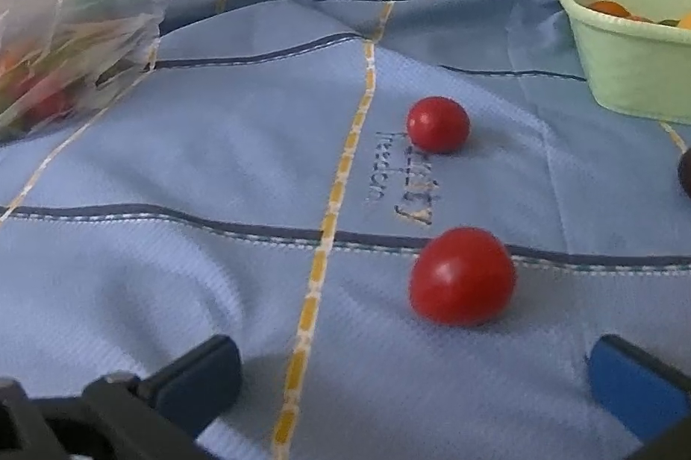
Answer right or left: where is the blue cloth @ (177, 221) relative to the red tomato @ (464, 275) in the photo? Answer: left
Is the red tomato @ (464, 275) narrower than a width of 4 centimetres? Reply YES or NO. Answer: YES
